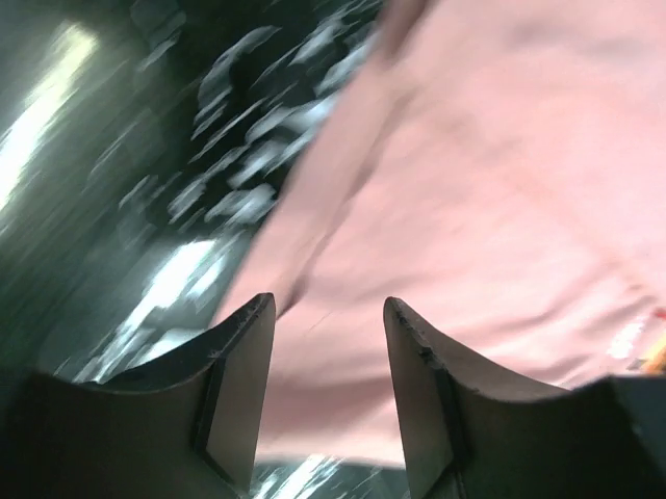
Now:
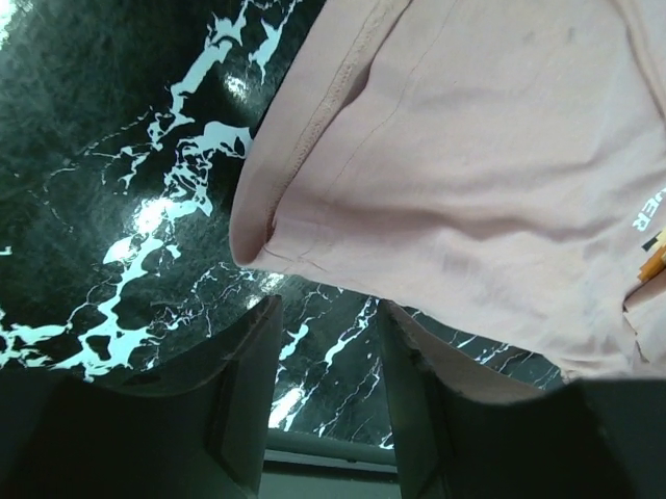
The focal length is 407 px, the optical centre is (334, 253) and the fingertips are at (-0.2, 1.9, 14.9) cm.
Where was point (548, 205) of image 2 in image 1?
[512, 352]
